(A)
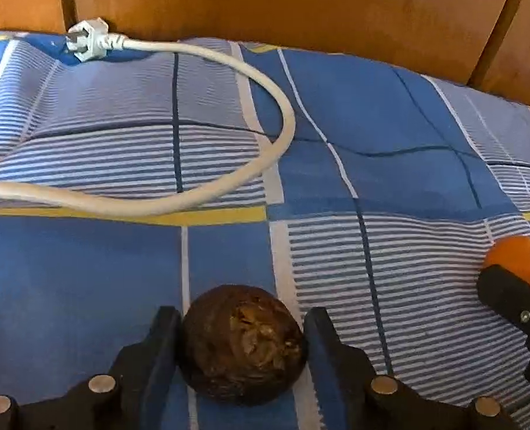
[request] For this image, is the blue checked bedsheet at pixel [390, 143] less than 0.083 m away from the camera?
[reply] No.
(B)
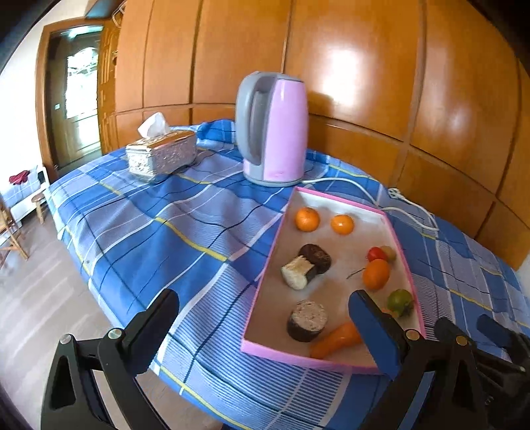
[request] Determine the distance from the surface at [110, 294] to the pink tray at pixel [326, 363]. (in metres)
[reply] It's about 0.260 m.
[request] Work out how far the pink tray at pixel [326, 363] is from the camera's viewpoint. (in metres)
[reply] The depth is 0.129 m.
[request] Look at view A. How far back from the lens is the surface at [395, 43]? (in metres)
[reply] About 0.280 m.
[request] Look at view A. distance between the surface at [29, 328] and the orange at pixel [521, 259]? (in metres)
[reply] The distance is about 0.214 m.
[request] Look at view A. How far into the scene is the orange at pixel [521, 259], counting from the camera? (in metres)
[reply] The depth is 0.140 m.
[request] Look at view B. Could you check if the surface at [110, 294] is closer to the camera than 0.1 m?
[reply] No.
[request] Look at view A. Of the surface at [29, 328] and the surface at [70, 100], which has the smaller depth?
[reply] The surface at [29, 328] is closer.
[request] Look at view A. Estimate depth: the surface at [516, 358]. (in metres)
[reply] Looks like 0.135 m.
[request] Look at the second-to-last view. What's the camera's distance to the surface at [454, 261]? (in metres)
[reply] The camera is 0.161 m from the surface at [454, 261].
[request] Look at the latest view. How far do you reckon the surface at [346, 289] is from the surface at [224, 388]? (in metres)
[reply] I'd say 0.177 m.
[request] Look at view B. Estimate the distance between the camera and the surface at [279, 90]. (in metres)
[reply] Maybe 0.316 m.
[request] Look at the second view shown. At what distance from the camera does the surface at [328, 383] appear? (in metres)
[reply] 0.138 m from the camera.
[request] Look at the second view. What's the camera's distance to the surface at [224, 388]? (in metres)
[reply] Its depth is about 0.137 m.
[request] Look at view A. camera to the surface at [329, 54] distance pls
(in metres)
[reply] That's 0.255 m.
